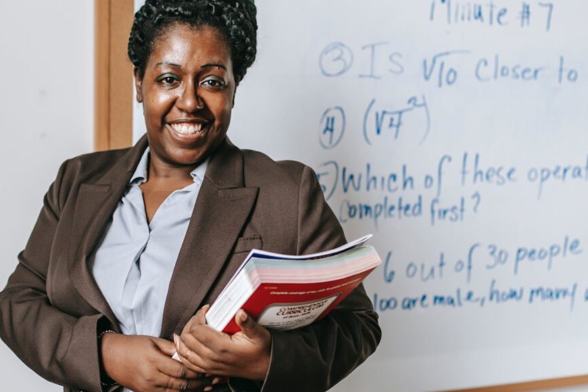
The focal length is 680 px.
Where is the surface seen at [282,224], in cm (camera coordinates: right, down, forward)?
(-2, 4, 98)

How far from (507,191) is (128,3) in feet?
3.29

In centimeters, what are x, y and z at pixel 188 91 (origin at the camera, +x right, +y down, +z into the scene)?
(-14, -14, 93)

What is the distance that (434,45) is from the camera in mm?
1584

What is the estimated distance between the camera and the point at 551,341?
5.77ft

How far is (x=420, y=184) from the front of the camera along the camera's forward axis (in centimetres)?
161

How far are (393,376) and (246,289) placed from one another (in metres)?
0.97

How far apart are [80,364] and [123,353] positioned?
66 millimetres

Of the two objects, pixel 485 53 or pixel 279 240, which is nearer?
pixel 279 240

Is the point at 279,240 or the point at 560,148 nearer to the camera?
the point at 279,240

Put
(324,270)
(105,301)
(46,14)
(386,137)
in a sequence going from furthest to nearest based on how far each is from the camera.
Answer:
(386,137) > (46,14) > (105,301) > (324,270)

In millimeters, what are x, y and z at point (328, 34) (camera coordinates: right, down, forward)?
(77, -356, 1485)

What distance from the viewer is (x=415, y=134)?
1.59m

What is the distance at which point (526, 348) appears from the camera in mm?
1739

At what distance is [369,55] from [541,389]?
98 cm

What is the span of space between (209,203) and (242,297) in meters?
0.24

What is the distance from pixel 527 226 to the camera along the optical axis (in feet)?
5.61

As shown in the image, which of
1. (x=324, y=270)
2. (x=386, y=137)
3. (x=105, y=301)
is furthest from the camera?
(x=386, y=137)

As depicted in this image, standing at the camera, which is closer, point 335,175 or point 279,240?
point 279,240

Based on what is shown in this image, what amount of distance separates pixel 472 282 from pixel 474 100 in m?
0.45

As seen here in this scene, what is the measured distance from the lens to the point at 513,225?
1.70 meters

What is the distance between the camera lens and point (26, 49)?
1.32 meters

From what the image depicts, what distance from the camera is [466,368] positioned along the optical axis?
168 cm
